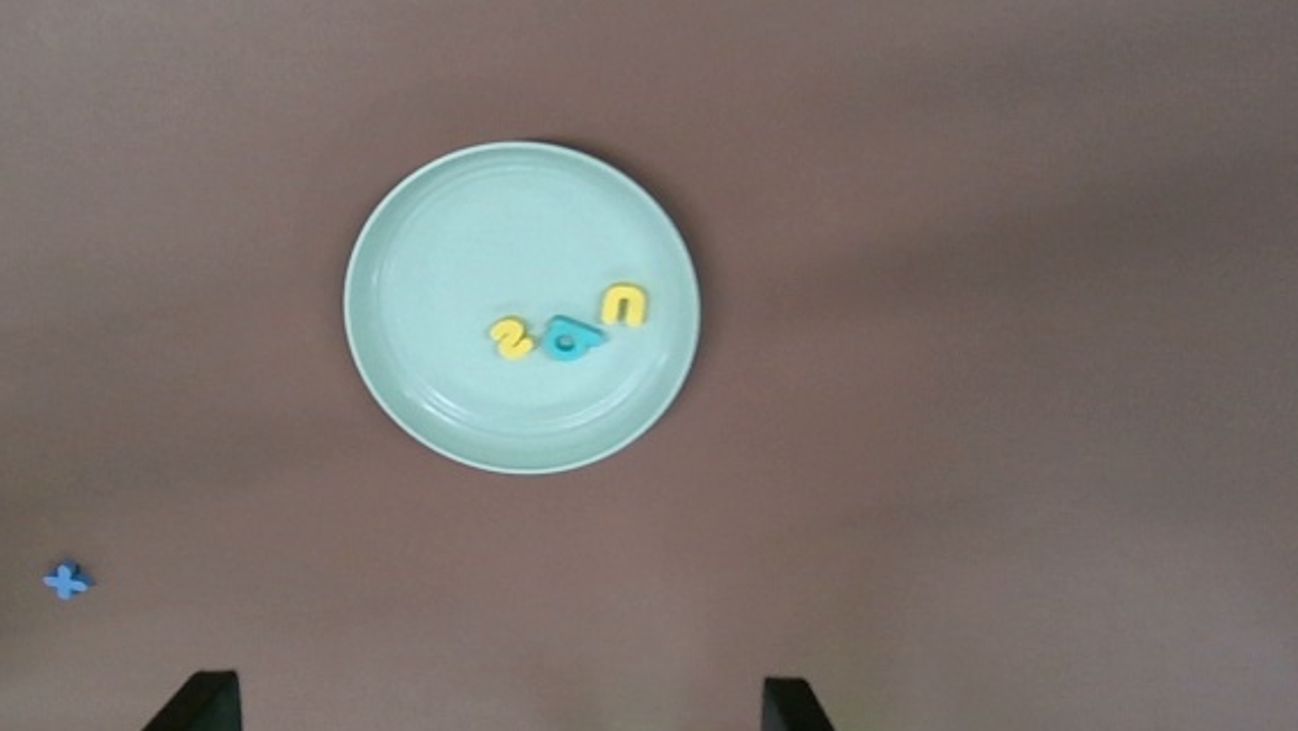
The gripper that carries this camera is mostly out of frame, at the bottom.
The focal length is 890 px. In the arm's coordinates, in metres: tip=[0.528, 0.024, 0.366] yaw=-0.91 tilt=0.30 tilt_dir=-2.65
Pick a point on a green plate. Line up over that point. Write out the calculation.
Green plate: pixel (472, 258)
Spot straight below the gripper: (573, 221)
Offset right in the image ≈ -0.058 m
Offset up in the image ≈ -0.021 m
Image right, in the arm's axes = (cos(yaw), sin(yaw)) = (cos(-0.91), sin(-0.91)) = (0.614, -0.790)
Image up, in the arm's axes = (-sin(yaw), cos(yaw)) = (0.790, 0.614)
Move = offset right × image right + offset up × image up = -0.058 × (0.614, -0.790) + (-0.021) × (0.790, 0.614) = (-0.052, 0.033) m
Target = tip + move = (0.528, 0.024) + (-0.052, 0.033) = (0.476, 0.057) m
Length of the move = √((-0.052)² + 0.033²) = 0.062 m
Lined up before the move (within 0.02 m)? 0.062 ≥ 0.02, so no
